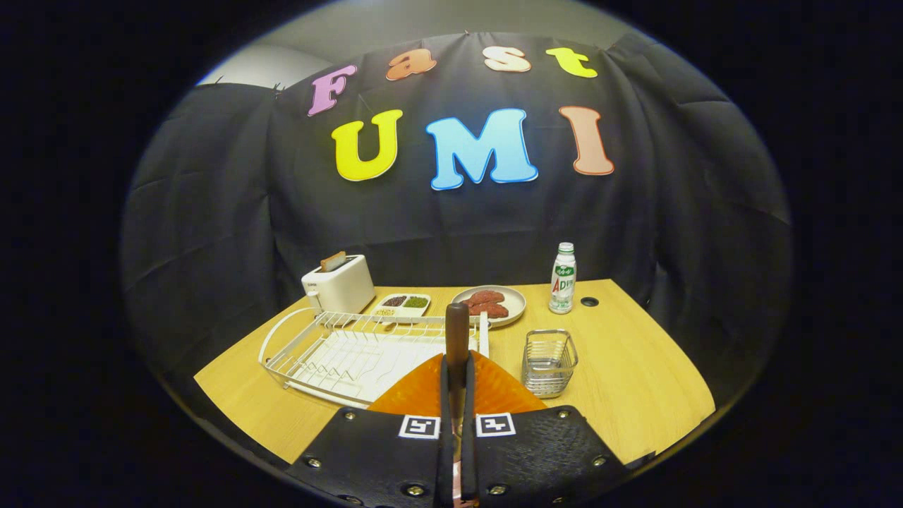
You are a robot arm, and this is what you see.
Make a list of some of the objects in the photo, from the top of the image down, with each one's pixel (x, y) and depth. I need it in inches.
blue letter M: [501, 134]; 24.7 in
yellow letter U: [349, 165]; 28.8 in
bread slice: [329, 264]; 23.2 in
white toaster: [348, 288]; 23.5 in
reddish brown sausage: [483, 296]; 25.5 in
white bottle: [561, 301]; 20.9 in
white round plate: [514, 301]; 24.7 in
reddish brown sausage: [494, 310]; 22.6 in
white divided tray: [380, 310]; 24.7 in
metal wire basket: [550, 358]; 13.7 in
white dish rack: [352, 360]; 16.1 in

